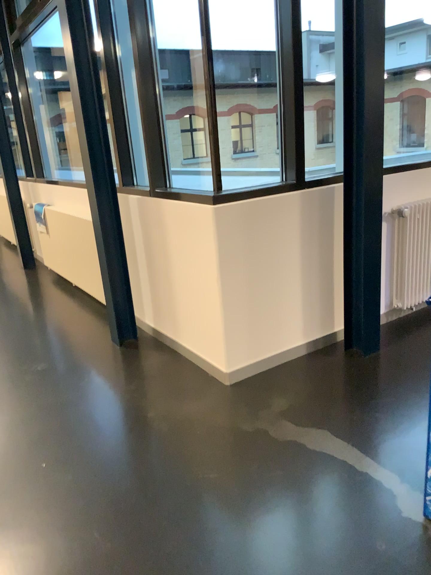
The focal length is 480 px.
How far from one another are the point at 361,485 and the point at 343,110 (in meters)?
1.93

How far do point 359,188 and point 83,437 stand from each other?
2044mm

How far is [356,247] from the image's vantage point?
2896 mm

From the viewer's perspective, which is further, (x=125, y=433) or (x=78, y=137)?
(x=78, y=137)

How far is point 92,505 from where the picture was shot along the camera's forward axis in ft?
6.43

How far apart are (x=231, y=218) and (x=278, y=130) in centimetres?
62

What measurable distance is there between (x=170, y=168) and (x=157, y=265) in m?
0.85

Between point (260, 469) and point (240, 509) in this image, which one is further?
point (260, 469)

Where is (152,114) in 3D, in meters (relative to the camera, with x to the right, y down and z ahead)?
(-0.39, -1.05, 3.01)

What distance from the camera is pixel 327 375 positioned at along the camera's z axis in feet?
9.34

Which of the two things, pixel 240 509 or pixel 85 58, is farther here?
pixel 85 58

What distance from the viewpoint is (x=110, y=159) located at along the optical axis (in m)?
3.40

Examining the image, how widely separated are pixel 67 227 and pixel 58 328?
90 cm

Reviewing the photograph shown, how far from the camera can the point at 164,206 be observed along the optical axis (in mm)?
2961

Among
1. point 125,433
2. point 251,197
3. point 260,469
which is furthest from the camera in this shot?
point 251,197

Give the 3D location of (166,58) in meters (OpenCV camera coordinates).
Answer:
(-0.34, -1.56, 3.35)

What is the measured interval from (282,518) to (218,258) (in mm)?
1311

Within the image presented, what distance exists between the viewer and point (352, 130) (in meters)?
2.64

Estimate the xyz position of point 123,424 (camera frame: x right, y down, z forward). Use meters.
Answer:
(-0.48, 0.76, 2.52)

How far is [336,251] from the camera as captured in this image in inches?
119

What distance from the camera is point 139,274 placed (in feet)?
11.5

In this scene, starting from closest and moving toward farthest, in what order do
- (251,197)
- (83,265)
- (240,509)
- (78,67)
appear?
1. (240,509)
2. (251,197)
3. (78,67)
4. (83,265)

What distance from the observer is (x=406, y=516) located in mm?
1771
